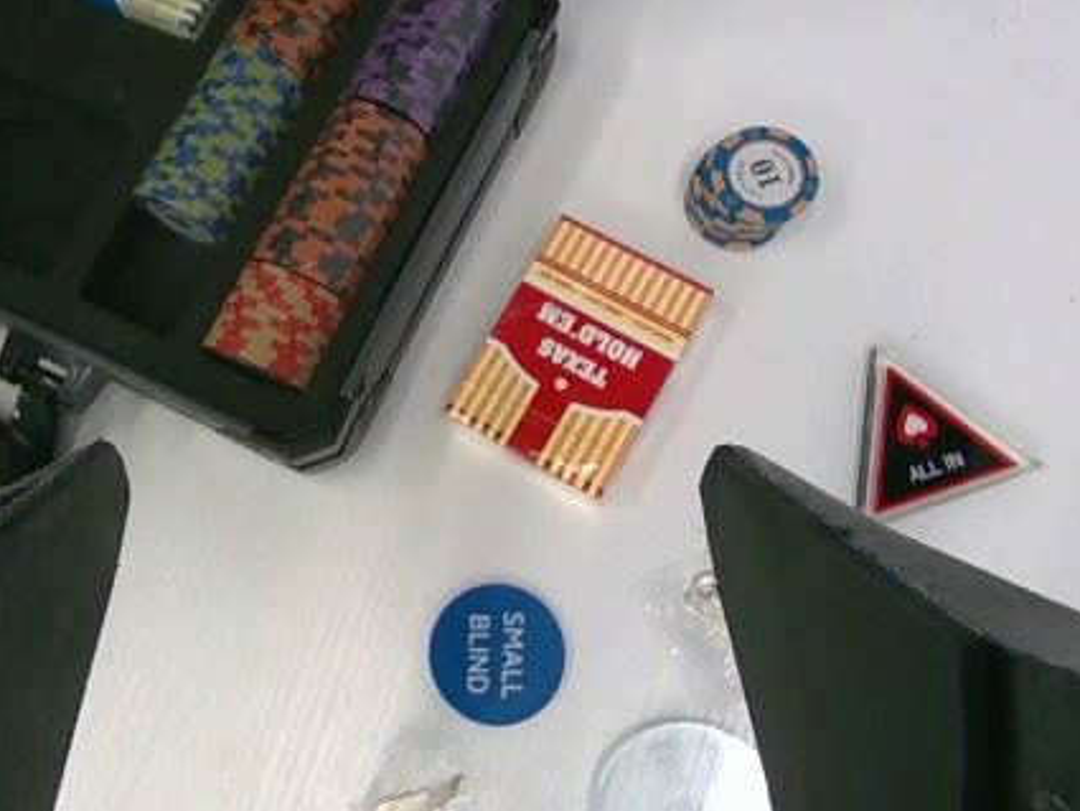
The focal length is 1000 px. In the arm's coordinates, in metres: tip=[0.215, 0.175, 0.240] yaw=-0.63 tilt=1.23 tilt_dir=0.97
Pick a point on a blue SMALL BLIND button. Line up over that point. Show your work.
Blue SMALL BLIND button: pixel (494, 649)
Spot straight below the gripper: (472, 604)
Error right in the picture ≈ 0.008 m
Error up in the picture ≈ -0.016 m
Picture right, in the arm's axes = (cos(yaw), sin(yaw)) = (cos(-0.63), sin(-0.63)) = (0.808, -0.589)
Picture up, in the arm's axes = (-sin(yaw), cos(yaw)) = (0.589, 0.808)
Move = error right * picture right + error up * picture up = 0.008 * (0.808, -0.589) + (-0.016) * (0.589, 0.808) = (-0.003, -0.018) m
Goal = tip + move = (0.215, 0.175) + (-0.003, -0.018) = (0.212, 0.157) m
Length of the move = sqrt((-0.003)^2 + (-0.018)^2) = 0.018 m
Lined up before moving (within 0.02 m)? 0.018 < 0.02, so yes
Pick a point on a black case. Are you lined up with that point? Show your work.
Black case: pixel (313, 420)
Spot straight below the gripper: (472, 604)
Error right in the picture ≈ -0.050 m
Error up in the picture ≈ 0.055 m
Picture right, in the arm's axes = (cos(yaw), sin(yaw)) = (cos(-0.63), sin(-0.63)) = (0.808, -0.589)
Picture up, in the arm's axes = (-sin(yaw), cos(yaw)) = (0.589, 0.808)
Move = error right * picture right + error up * picture up = -0.050 * (0.808, -0.589) + 0.055 * (0.589, 0.808) = (-0.008, 0.074) m
Goal = tip + move = (0.215, 0.175) + (-0.008, 0.074) = (0.207, 0.249) m
Length of the move = sqrt((-0.008)^2 + 0.074^2) = 0.074 m
Lined up (within 0.02 m)? 0.074 >= 0.02, so no
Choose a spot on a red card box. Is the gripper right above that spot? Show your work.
Red card box: pixel (583, 354)
Spot straight below the gripper: (472, 604)
Error right in the picture ≈ 0.043 m
Error up in the picture ≈ 0.087 m
Picture right, in the arm's axes = (cos(yaw), sin(yaw)) = (cos(-0.63), sin(-0.63)) = (0.808, -0.589)
Picture up, in the arm's axes = (-sin(yaw), cos(yaw)) = (0.589, 0.808)
Move = error right * picture right + error up * picture up = 0.043 * (0.808, -0.589) + 0.087 * (0.589, 0.808) = (0.086, 0.045) m
Goal = tip + move = (0.215, 0.175) + (0.086, 0.045) = (0.301, 0.220) m
Length of the move = sqrt(0.086^2 + 0.045^2) = 0.097 m
Lined up (within 0.02 m)? 0.097 >= 0.02, so no
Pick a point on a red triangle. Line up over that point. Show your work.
Red triangle: pixel (931, 438)
Spot straight below the gripper: (472, 604)
Error right in the picture ≈ 0.169 m
Error up in the picture ≈ 0.057 m
Picture right, in the arm's axes = (cos(yaw), sin(yaw)) = (cos(-0.63), sin(-0.63)) = (0.808, -0.589)
Picture up, in the arm's axes = (-sin(yaw), cos(yaw)) = (0.589, 0.808)
Move = error right * picture right + error up * picture up = 0.169 * (0.808, -0.589) + 0.057 * (0.589, 0.808) = (0.170, -0.053) m
Goal = tip + move = (0.215, 0.175) + (0.170, -0.053) = (0.385, 0.122) m
Length of the move = sqrt(0.170^2 + (-0.053)^2) = 0.178 m
Lined up before moving (within 0.02 m)? 0.178 >= 0.02, so no
